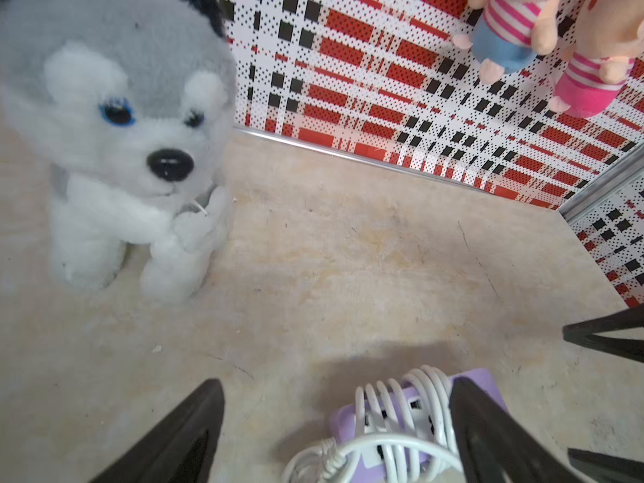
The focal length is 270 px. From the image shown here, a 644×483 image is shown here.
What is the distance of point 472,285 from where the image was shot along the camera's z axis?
0.408 m

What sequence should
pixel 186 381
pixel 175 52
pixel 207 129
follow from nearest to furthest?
pixel 175 52, pixel 207 129, pixel 186 381

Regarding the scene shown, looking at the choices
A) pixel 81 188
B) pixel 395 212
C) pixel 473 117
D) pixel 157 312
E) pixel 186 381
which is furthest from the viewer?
pixel 473 117

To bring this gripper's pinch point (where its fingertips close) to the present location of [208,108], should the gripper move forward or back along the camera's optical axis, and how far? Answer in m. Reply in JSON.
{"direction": "forward", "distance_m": 0.064}

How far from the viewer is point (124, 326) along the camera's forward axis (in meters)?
0.248

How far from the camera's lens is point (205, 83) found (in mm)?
151

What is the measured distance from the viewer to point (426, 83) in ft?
1.498

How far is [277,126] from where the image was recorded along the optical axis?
508mm

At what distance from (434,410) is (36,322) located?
1.077 feet

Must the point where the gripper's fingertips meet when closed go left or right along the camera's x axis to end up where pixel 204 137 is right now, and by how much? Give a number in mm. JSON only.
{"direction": "left", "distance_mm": 74}

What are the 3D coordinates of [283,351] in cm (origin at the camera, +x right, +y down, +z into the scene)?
(-3.8, 10.3, 27.4)

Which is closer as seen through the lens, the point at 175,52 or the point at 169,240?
the point at 175,52

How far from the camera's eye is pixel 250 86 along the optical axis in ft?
1.483

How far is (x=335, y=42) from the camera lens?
0.404 m

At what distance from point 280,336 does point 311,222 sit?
0.514ft

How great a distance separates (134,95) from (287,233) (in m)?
0.238

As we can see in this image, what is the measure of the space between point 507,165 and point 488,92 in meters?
0.191

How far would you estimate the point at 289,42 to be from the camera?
1.323 feet

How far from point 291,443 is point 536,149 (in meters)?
0.684

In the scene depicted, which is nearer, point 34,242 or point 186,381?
point 186,381

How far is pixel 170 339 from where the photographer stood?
25.2 centimetres

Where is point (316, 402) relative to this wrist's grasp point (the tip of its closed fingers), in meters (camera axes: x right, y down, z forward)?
(-0.010, 0.093, 0.162)

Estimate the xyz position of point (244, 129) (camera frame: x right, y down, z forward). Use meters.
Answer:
(-0.135, -0.185, 0.484)

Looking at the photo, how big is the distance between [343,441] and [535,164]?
67.6 centimetres

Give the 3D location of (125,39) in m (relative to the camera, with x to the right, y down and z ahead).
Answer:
(-0.087, -0.084, 0.124)

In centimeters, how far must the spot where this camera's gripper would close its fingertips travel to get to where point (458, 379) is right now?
4.2

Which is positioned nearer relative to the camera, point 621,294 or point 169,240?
point 169,240
